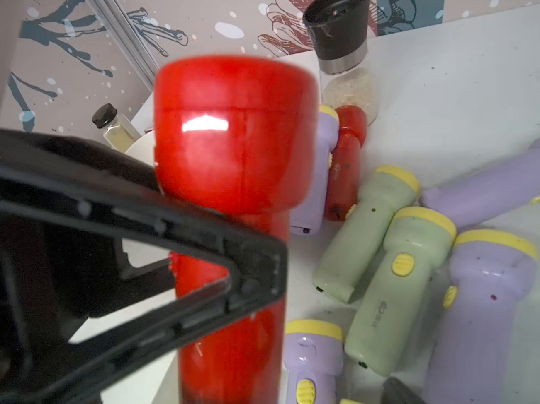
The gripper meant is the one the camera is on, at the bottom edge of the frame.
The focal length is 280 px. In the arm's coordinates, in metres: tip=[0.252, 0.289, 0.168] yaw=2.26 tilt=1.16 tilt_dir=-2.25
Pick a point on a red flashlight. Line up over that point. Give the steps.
Red flashlight: at (236, 107)
Where the gripper would land: (242, 392)
Offset right in the image ≈ 0.028 m, ignoring height (the point only appears left of the landing spot because of the viewpoint)
Offset up in the image ≈ 0.039 m
Image right, in the arm's axes = (cos(yaw), sin(yaw)) = (cos(2.26), sin(2.26)) = (-0.636, 0.772)
Image up, in the arm's axes = (-sin(yaw), cos(yaw)) = (-0.772, -0.636)
Move = offset right × image right + offset up × image up = 0.028 × (-0.636, 0.772) + 0.039 × (-0.772, -0.636) = (-0.048, -0.003) m
Target = tip + move = (0.252, 0.289) + (-0.048, -0.003) = (0.204, 0.286) m
Distance to move = √((-0.048)² + (-0.003)²) = 0.048 m
Already lined up (within 0.02 m)? 0.048 ≥ 0.02, so no
